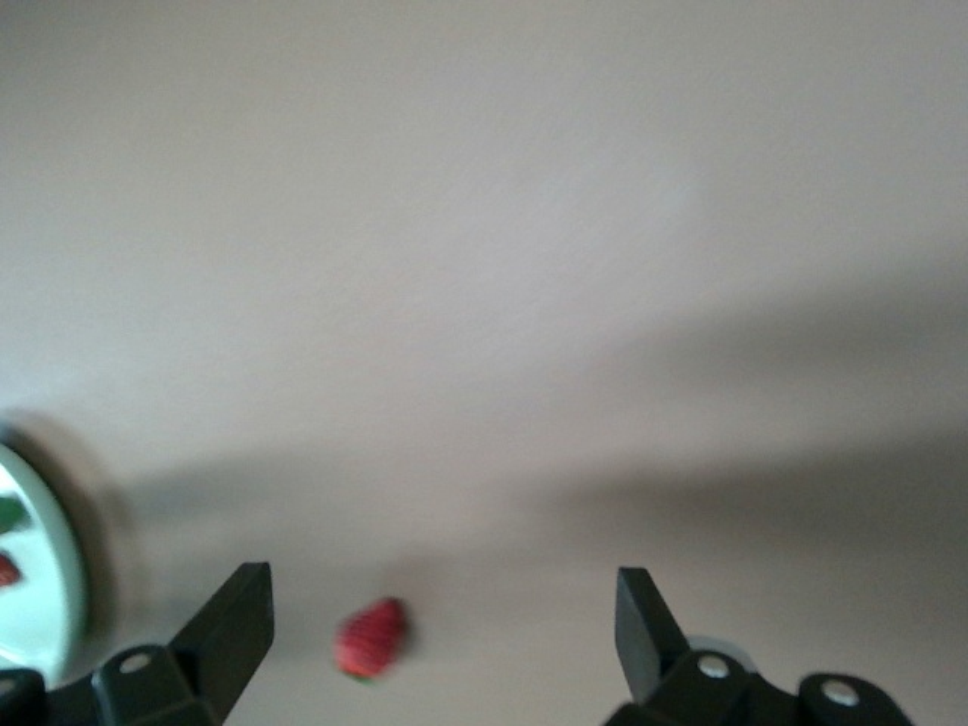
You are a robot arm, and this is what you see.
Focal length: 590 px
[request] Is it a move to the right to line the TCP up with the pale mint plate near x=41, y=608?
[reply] no
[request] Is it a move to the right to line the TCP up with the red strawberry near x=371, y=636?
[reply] no
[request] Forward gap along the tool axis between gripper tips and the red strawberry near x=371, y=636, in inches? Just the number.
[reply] 4
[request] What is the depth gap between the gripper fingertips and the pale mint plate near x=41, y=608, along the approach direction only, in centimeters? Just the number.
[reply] 20
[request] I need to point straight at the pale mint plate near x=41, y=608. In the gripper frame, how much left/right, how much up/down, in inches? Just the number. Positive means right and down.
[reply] -11, 5
